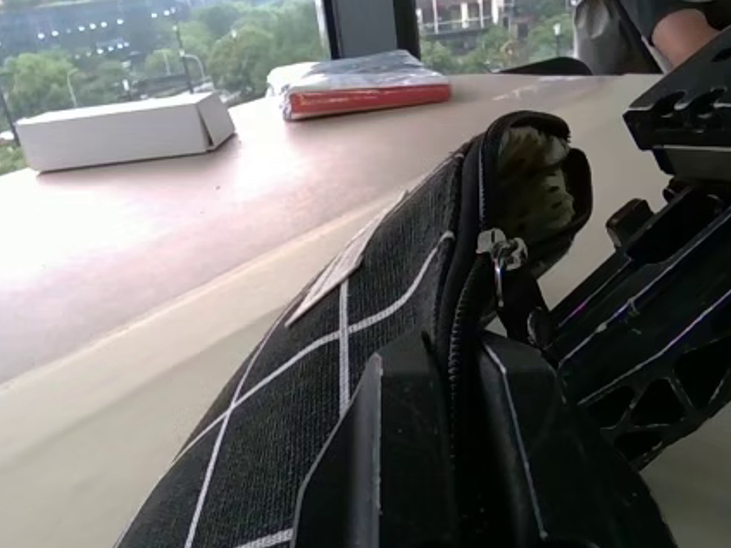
- Let me know how far beyond the spot at 476,311 the spot at 345,135 sits along the viewing direction. Answer in inches. Digits only.
= 16.3
- What is the direct line distance between the spot at 381,87 and the spot at 102,137? Answer in inches. Digits only.
= 8.7
- Which has more distance from the camera: the spot at 102,137 or the spot at 273,190?
= spot at 102,137
- Which is further into the scene, the spot at 381,87 or the spot at 306,531?
= spot at 381,87
- Give me the range from the camera to the spot at 35,500. Answer in inches. Digits only.
= 7.2
